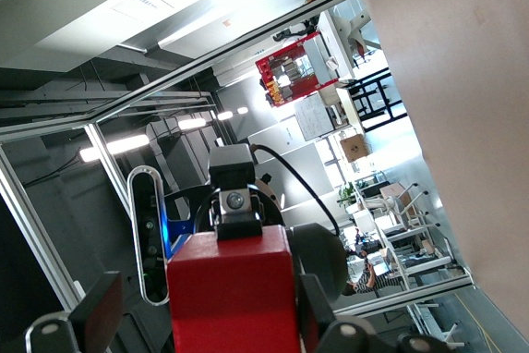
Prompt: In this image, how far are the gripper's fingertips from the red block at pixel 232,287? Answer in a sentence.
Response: The distance from the fingertips to the red block at pixel 232,287 is 2.5 centimeters.

